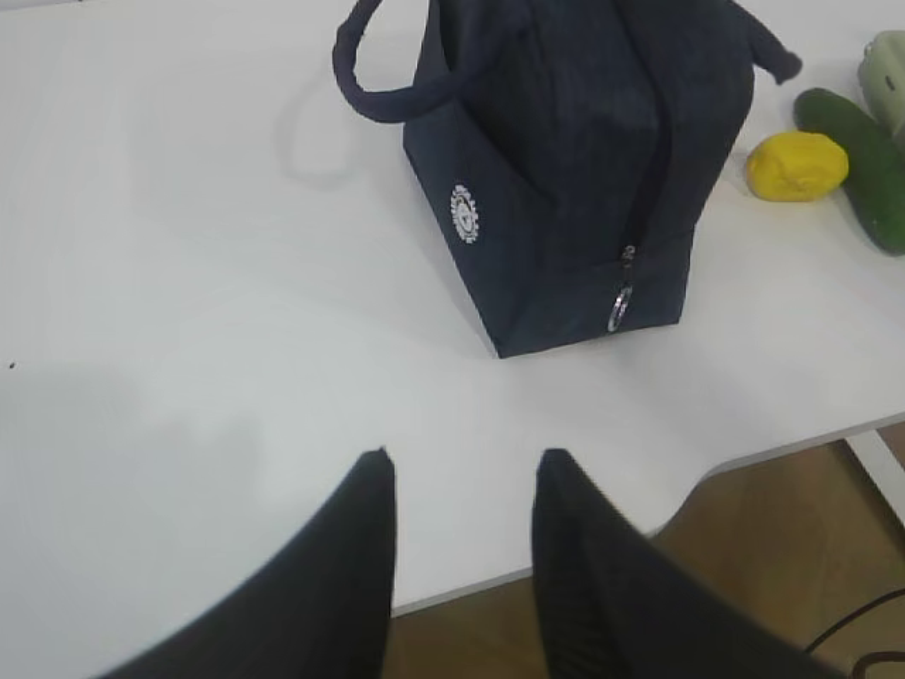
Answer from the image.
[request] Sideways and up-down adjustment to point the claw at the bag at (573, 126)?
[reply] 5.1 cm to the right; 3.9 cm up
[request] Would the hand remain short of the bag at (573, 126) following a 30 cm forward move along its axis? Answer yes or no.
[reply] No
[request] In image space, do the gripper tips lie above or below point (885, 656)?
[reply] Above
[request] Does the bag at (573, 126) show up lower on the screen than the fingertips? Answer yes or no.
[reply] No
